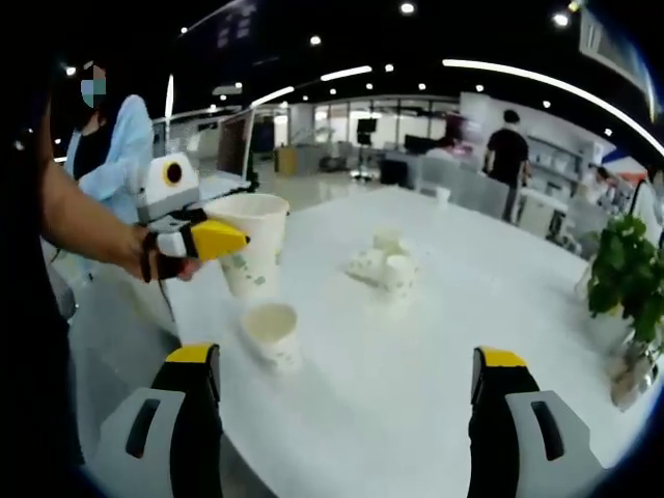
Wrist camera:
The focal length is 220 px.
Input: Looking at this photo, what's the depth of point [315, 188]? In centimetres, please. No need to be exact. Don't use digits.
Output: Four hundred twenty-two centimetres.
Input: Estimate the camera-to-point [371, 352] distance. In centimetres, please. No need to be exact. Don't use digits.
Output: Thirty-one centimetres.
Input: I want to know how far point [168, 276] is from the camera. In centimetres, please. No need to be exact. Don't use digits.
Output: Twenty-one centimetres.
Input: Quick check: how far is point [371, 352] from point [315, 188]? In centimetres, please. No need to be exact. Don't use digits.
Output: Four hundred twenty centimetres.
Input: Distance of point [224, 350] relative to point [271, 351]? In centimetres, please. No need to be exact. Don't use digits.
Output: Thirteen centimetres.
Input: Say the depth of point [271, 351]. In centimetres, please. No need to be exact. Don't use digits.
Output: Twenty-three centimetres.
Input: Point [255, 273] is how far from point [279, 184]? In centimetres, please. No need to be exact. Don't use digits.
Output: Four hundred eighty-eight centimetres.
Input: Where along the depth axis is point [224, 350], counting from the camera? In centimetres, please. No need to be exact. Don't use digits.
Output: Twenty-nine centimetres.
